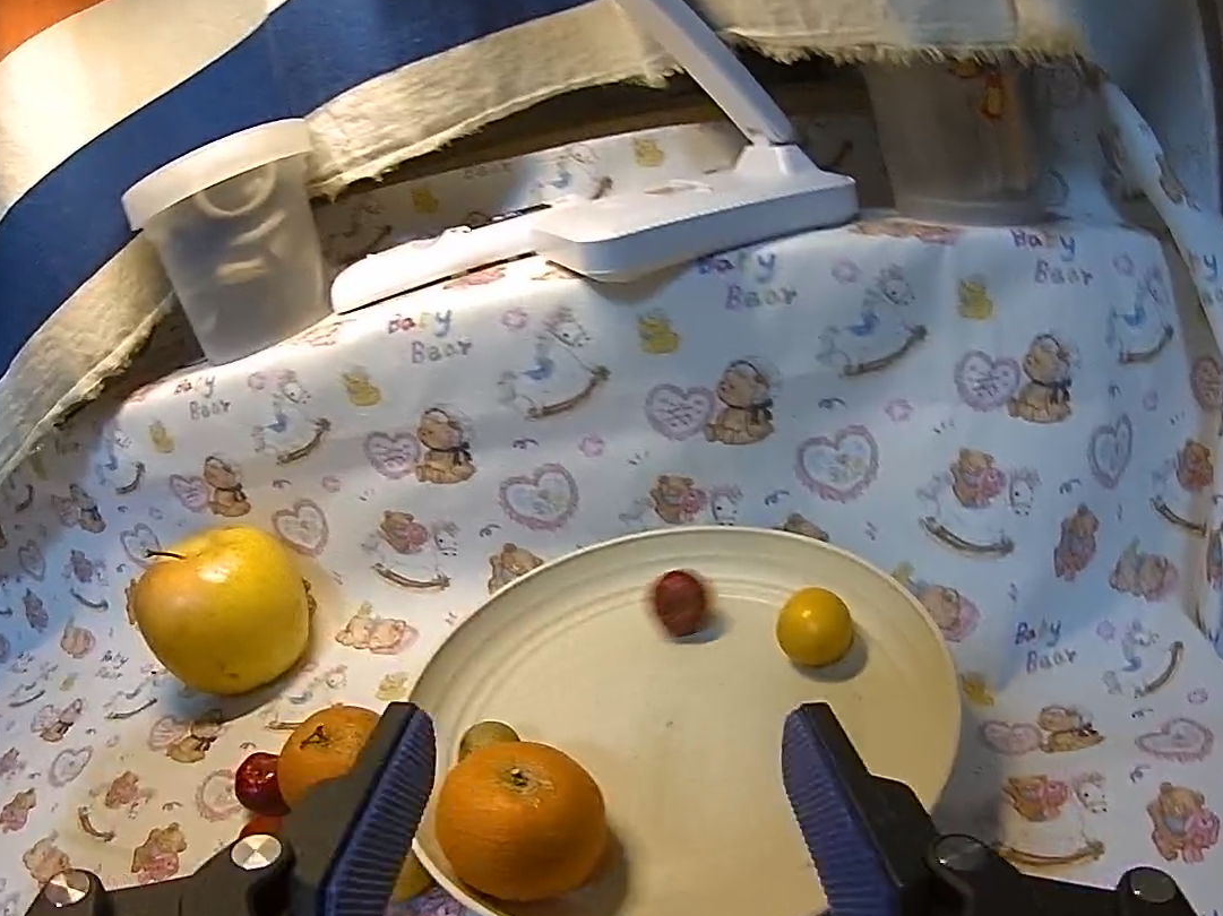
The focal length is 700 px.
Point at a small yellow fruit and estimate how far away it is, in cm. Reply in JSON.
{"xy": [814, 631], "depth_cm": 24.4}
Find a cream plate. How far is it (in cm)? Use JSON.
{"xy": [568, 657], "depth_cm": 28.3}
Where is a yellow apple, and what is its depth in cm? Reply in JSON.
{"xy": [223, 606], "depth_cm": 28.1}
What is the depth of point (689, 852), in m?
0.198
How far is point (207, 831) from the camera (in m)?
0.236
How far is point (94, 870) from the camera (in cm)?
21.8
